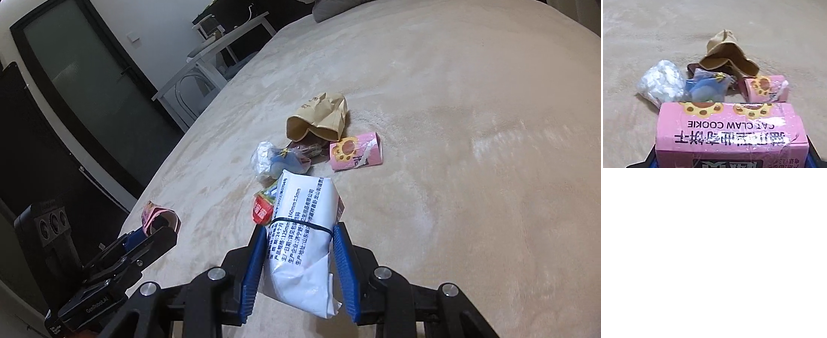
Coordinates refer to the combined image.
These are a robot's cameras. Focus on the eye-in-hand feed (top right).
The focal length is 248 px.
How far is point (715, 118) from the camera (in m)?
0.105
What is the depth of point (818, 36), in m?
0.559
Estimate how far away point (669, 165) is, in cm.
9.7
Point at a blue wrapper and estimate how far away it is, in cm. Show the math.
Position in the image: (707, 86)
Endpoints: (686, 84), (727, 90)
Size in the image = sqrt((727 - 686)**2 + (90 - 84)**2) = 41 px
Physical size ~ 4.8 cm
Distance from the camera = focal length * physical size / size in the image = 248 * 4.8 / 41 = 29.0 cm
